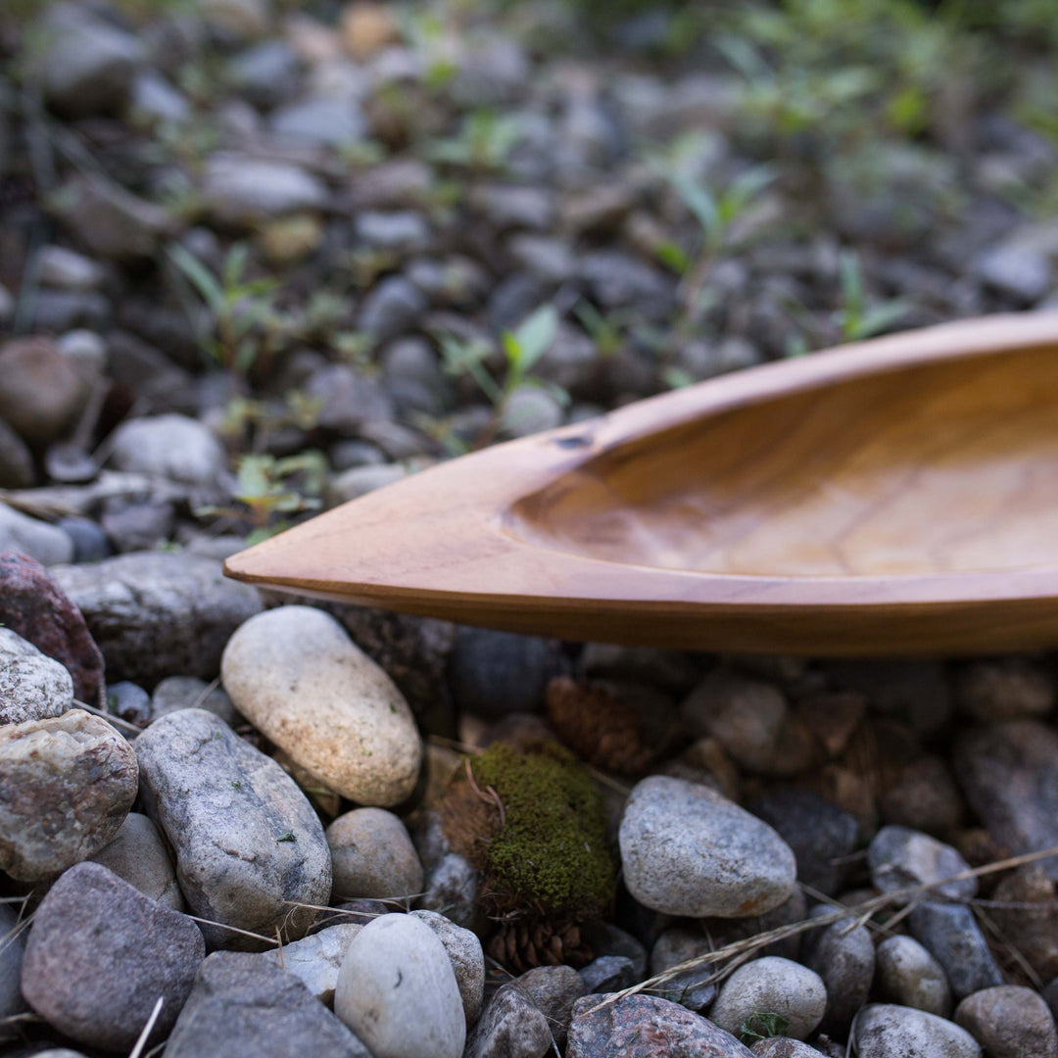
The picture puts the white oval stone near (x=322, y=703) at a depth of 40.4 centimeters.
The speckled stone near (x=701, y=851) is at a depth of 38.5 centimeters.
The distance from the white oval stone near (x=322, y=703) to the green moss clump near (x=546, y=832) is 8.7 centimeters.
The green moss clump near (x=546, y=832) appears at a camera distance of 39.7 centimeters.
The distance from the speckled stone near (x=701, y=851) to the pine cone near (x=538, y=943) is 6.1 centimeters.
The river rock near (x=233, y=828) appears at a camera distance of 35.8 centimeters.
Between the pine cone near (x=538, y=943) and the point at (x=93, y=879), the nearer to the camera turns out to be the point at (x=93, y=879).
